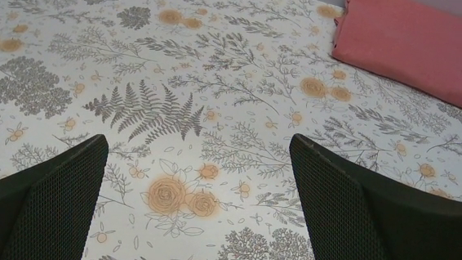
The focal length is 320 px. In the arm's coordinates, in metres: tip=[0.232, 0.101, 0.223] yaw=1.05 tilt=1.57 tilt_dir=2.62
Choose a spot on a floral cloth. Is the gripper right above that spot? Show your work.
Floral cloth: at (199, 67)
Where the gripper would land: (185, 259)
Gap right in the picture ≈ 0.012 m
Gap up in the picture ≈ 0.263 m
Picture right, in the arm's axes = (cos(yaw), sin(yaw)) = (cos(1.05), sin(1.05)) = (0.498, 0.867)
Picture up, in the arm's axes = (-sin(yaw), cos(yaw)) = (-0.867, 0.498)
Move = gap right × picture right + gap up × picture up = 0.012 × (0.498, 0.867) + 0.263 × (-0.867, 0.498) = (-0.222, 0.141) m
New position = tip + move = (0.232, 0.101) + (-0.222, 0.141) = (0.010, 0.242) m
Distance to move = √((-0.222)² + 0.141²) = 0.263 m
Lined up (within 0.02 m)? 0.263 ≥ 0.02, so no
